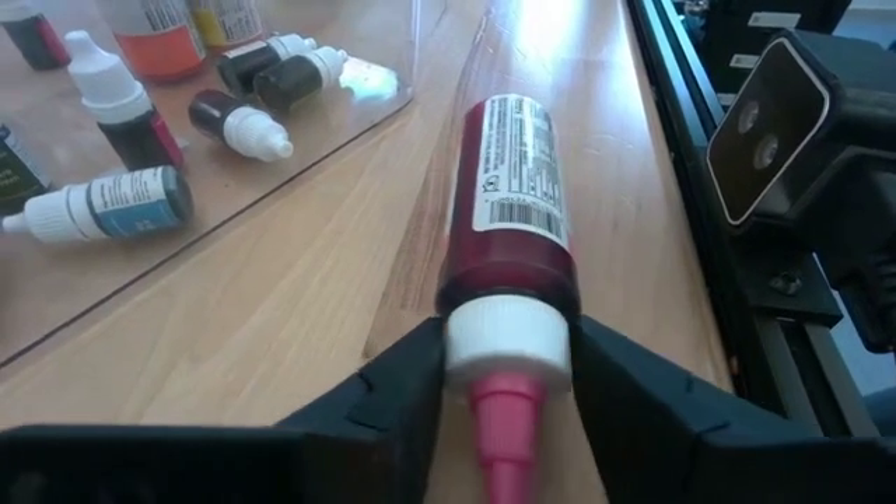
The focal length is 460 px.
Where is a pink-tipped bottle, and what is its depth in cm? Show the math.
Location: (508, 289)
Endpoints: (437, 299), (578, 299)
Size in pixels = 578 - 437 = 141 px
Physical size ≈ 3.2 cm
Depth = focal length · physical size / size in pixels = 460 · 3.2 / 141 = 10.4 cm
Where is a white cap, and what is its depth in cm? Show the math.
Location: (506, 328)
Endpoints: (446, 341), (568, 344)
Size in pixels = √((568 - 446)² + (344 - 341)²) = 122 px
Physical size ≈ 2.5 cm
Depth = focal length · physical size / size in pixels = 460 · 2.5 / 122 = 9.4 cm
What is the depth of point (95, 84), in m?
0.142
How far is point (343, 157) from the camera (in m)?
0.191
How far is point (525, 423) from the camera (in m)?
0.083
